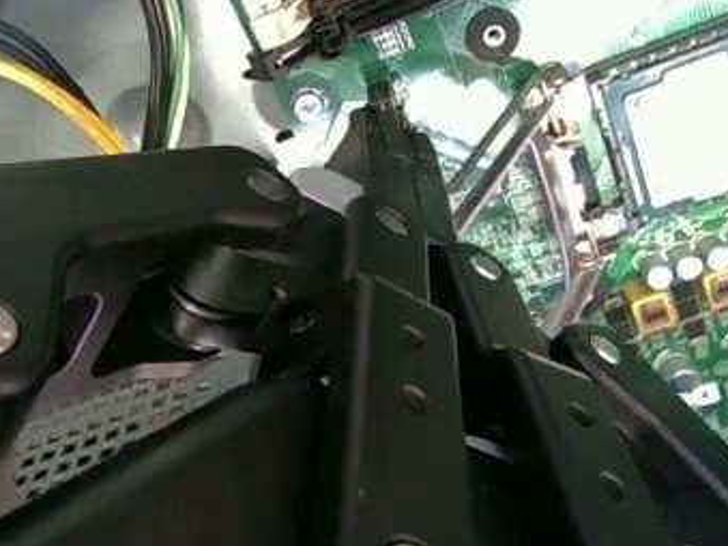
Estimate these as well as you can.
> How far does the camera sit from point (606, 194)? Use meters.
About 0.20 m from the camera.
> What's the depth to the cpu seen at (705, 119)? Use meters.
I'd estimate 0.19 m.
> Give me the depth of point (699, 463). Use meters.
About 0.11 m.
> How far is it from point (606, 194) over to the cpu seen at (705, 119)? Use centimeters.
Around 3 cm, point to point.
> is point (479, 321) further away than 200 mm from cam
no
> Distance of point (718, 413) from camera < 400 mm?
yes
